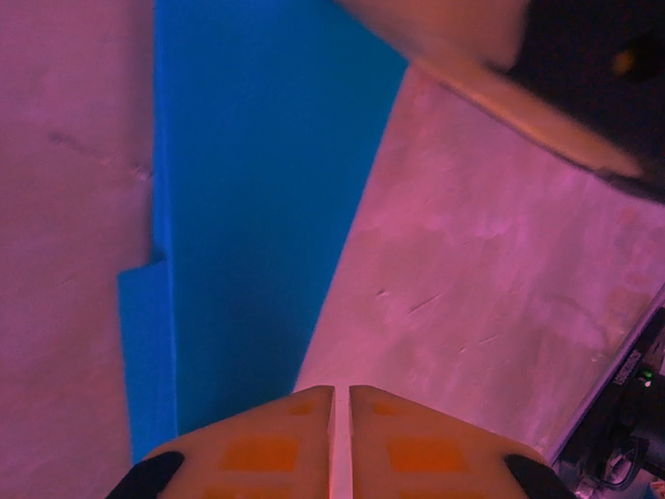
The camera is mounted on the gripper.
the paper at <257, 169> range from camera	3 inches
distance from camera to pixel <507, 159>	6 inches
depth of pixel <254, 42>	3 inches
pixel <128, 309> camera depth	3 inches
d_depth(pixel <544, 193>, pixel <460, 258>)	1 inch
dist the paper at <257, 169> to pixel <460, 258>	3 inches
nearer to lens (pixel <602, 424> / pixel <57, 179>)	Pixel <57, 179>
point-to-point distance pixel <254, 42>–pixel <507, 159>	4 inches
